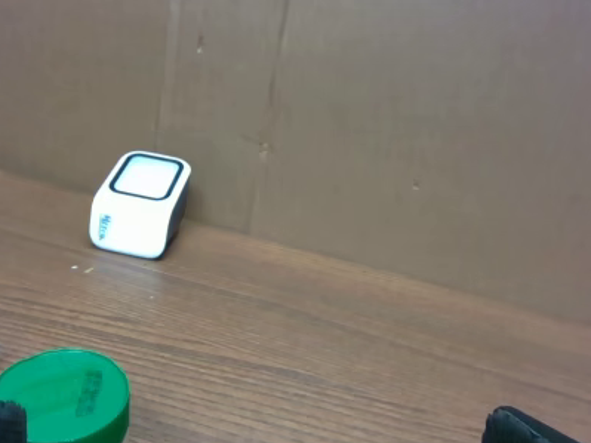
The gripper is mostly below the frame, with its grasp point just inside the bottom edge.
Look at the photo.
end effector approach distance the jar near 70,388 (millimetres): 115
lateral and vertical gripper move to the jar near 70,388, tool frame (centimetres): 9.2 left, 8.8 down
